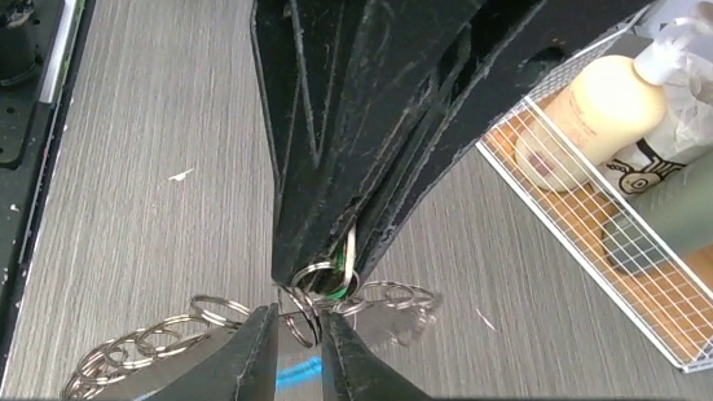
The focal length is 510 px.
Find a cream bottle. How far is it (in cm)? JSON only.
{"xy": [612, 102], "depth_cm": 41.1}
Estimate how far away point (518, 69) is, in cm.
9.8
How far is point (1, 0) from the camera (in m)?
0.336
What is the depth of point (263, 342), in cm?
11.4
